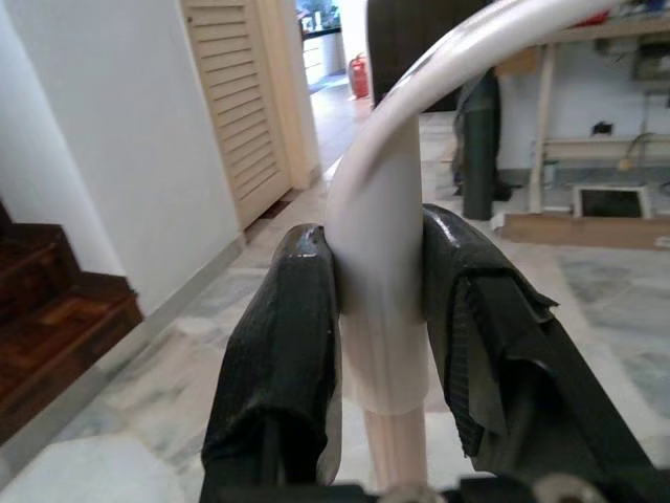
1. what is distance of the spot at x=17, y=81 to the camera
947 mm
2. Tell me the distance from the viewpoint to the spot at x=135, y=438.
961 mm
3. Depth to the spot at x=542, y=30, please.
61 mm
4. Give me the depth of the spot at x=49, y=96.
951 mm
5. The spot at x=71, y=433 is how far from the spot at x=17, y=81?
819 mm
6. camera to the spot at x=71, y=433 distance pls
996 mm
